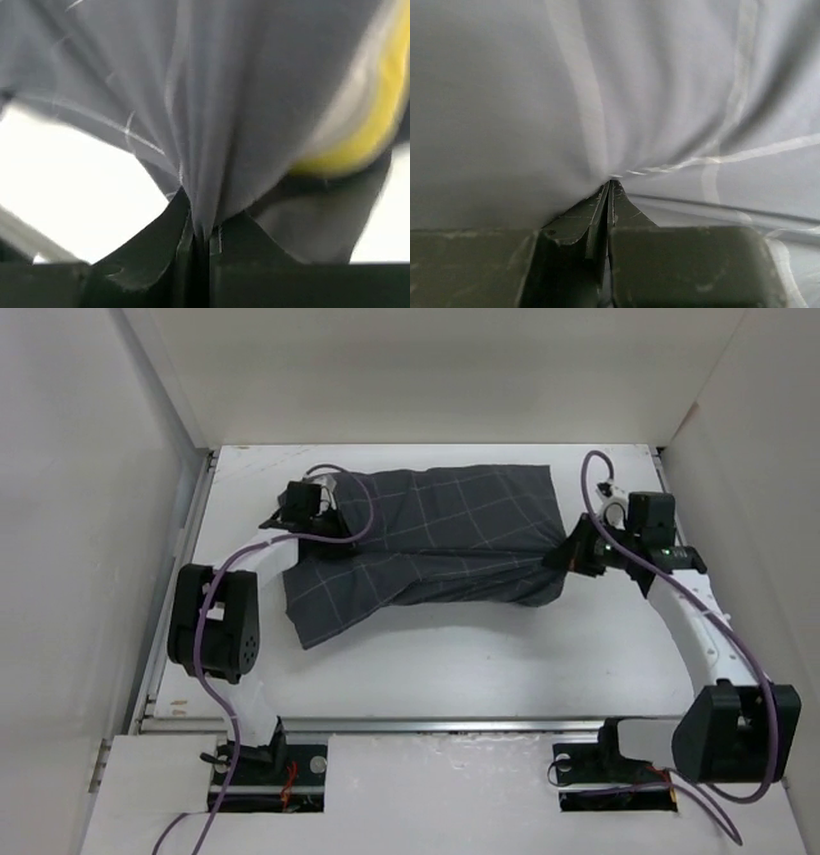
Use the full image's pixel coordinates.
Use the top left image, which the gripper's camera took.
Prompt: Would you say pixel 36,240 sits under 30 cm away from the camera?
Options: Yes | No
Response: No

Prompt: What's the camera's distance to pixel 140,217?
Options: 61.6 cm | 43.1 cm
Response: 43.1 cm

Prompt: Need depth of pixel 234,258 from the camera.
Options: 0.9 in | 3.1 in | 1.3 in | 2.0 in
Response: 3.1 in

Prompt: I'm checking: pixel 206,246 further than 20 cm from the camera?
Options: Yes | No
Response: No

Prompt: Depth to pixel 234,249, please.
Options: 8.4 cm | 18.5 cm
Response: 8.4 cm

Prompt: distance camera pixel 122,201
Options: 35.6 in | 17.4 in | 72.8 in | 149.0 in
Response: 17.4 in

